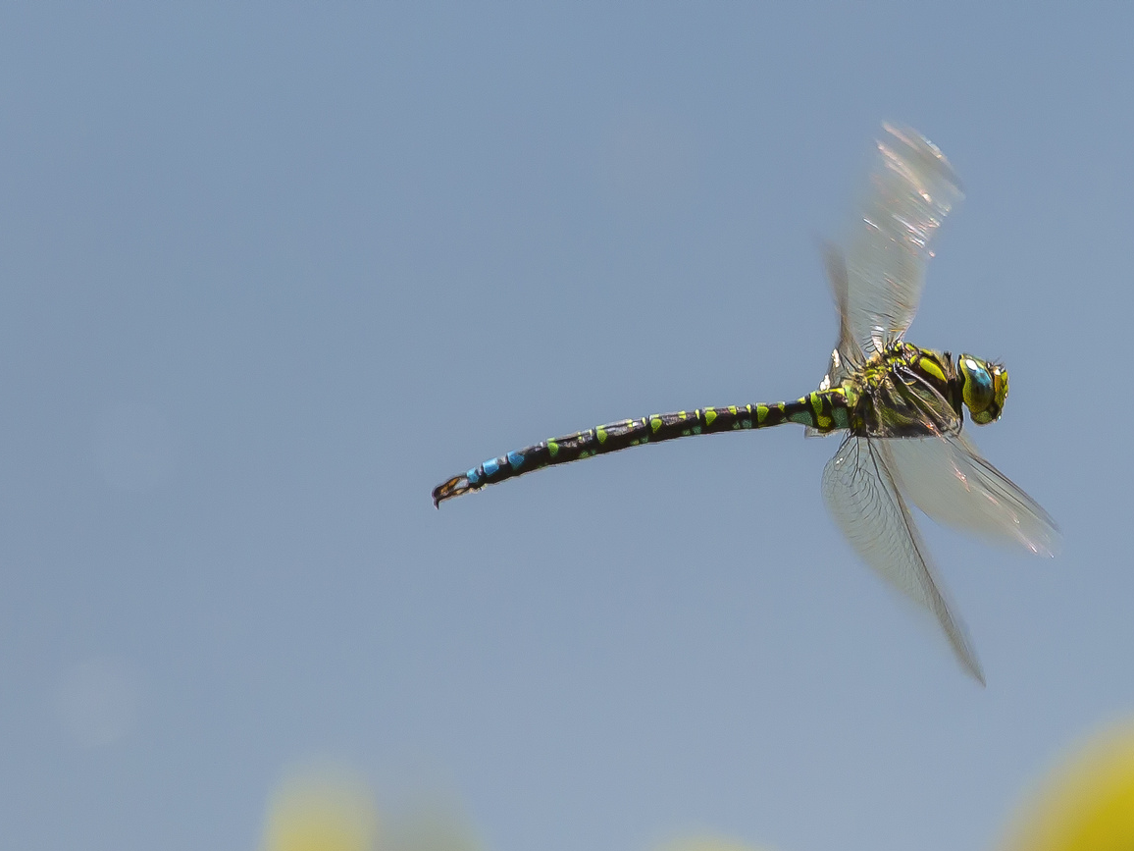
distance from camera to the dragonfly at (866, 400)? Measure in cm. Approx. 22.6 centimeters
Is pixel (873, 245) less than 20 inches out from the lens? Yep
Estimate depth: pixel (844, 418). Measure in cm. Approx. 22.8 centimeters
